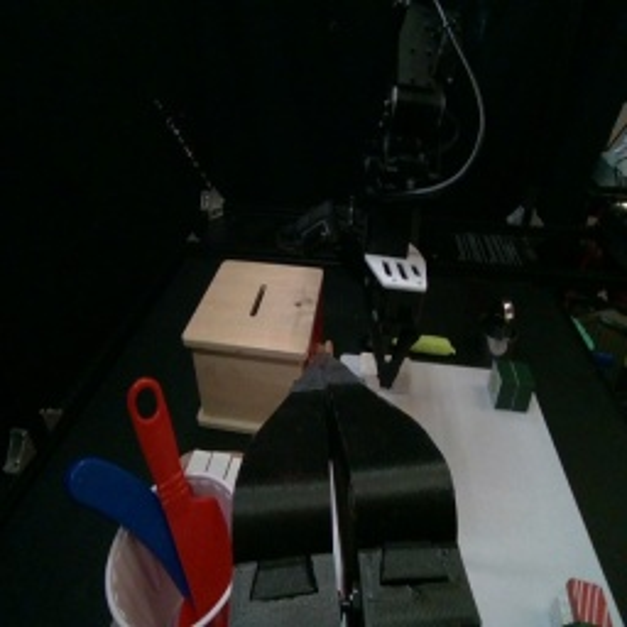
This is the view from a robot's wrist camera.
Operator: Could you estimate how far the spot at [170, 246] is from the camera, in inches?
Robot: approx. 34.6 in
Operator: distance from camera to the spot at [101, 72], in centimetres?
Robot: approx. 63.3 cm
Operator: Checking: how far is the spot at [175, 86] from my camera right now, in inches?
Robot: approx. 34.3 in
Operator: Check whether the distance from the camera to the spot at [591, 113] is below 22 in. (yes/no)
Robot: no
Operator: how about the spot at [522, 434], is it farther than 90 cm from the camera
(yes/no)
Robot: no
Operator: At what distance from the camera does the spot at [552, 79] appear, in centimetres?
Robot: approx. 79.0 cm
